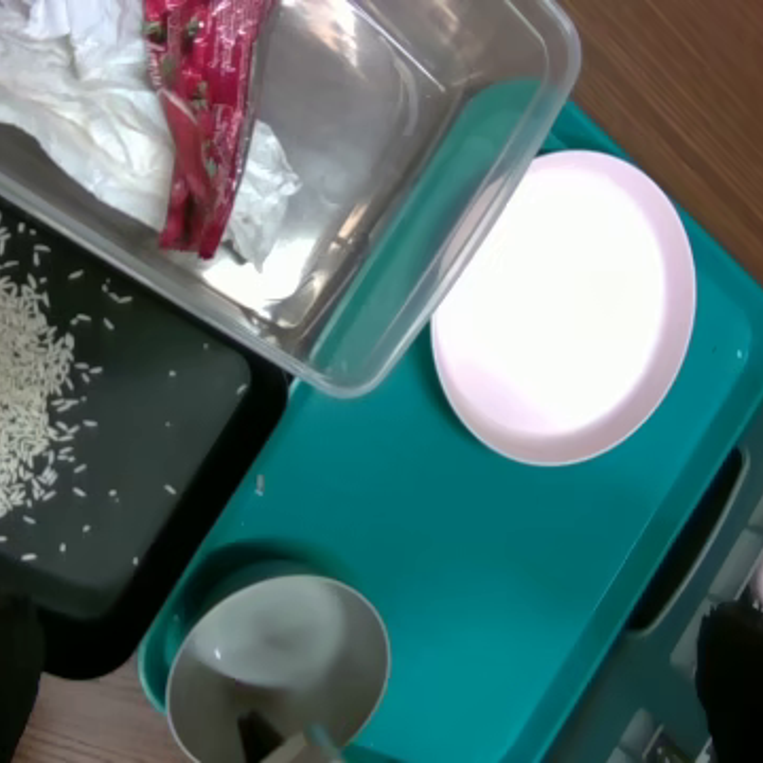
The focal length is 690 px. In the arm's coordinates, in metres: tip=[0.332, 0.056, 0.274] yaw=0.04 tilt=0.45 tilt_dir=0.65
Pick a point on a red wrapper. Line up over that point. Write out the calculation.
Red wrapper: pixel (204, 32)
Where the gripper would land: (171, 343)
Error right in the image ≈ 0.014 m
Error up in the image ≈ 0.137 m
Image right, in the arm's axes = (cos(yaw), sin(yaw)) = (cos(0.04), sin(0.04)) = (0.999, 0.040)
Image up, in the arm's axes = (-sin(yaw), cos(yaw)) = (-0.040, 0.999)
Move = error right × image right + error up × image up = 0.014 × (0.999, 0.040) + 0.137 × (-0.040, 0.999) = (0.009, 0.137) m
Goal = tip + move = (0.332, 0.056) + (0.009, 0.137) = (0.341, 0.193) m
Length of the move = √(0.009² + 0.137²) = 0.137 m
Already lined up (within 0.02 m)? 0.137 ≥ 0.02, so no
